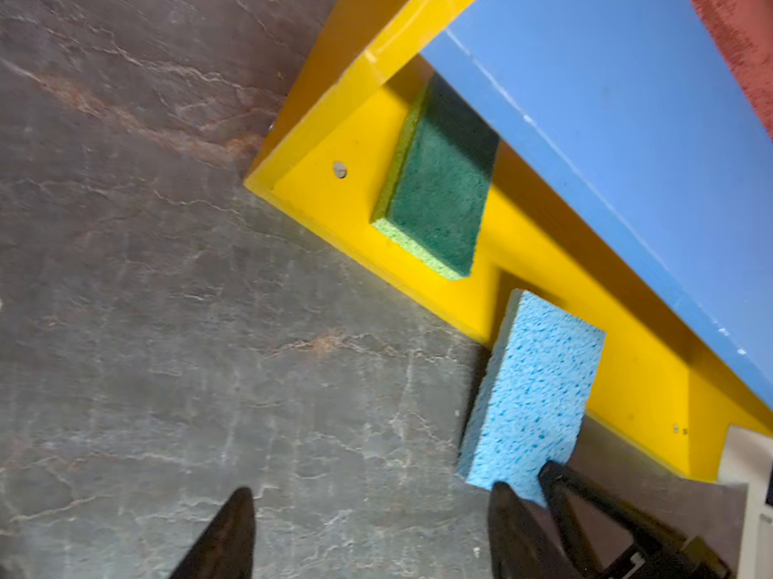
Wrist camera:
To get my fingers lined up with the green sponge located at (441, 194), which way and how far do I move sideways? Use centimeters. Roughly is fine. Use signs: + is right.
+5
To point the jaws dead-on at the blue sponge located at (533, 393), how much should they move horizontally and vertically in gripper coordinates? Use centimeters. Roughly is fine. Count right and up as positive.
(+11, -11)
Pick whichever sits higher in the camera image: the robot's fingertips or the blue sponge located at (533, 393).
the blue sponge located at (533, 393)
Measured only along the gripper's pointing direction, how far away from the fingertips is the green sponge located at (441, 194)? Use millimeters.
200
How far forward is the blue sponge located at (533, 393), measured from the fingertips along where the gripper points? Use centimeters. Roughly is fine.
15
